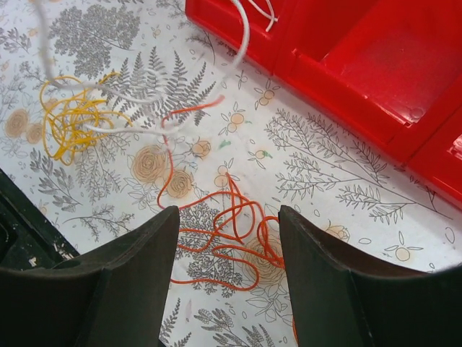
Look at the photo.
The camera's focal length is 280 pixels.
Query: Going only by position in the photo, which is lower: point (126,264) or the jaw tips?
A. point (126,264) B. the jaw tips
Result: A.
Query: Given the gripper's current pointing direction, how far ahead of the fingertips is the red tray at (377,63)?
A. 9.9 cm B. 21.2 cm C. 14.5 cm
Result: C.
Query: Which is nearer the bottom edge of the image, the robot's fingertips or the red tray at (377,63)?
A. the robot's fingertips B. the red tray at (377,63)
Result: A.
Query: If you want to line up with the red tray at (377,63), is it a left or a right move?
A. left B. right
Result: B.
